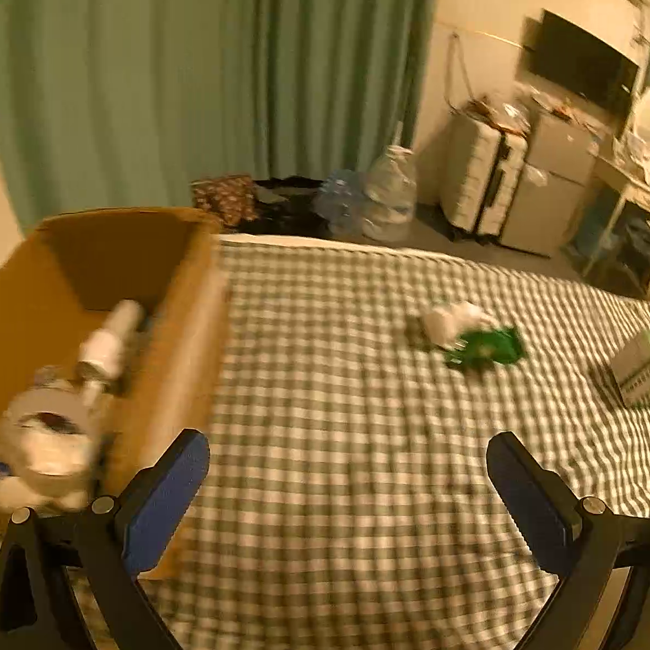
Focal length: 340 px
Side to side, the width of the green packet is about 3.8 cm.
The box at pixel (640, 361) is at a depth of 29.9 cm.
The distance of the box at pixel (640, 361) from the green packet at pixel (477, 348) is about 22.1 cm.
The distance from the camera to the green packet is 34.2 cm.
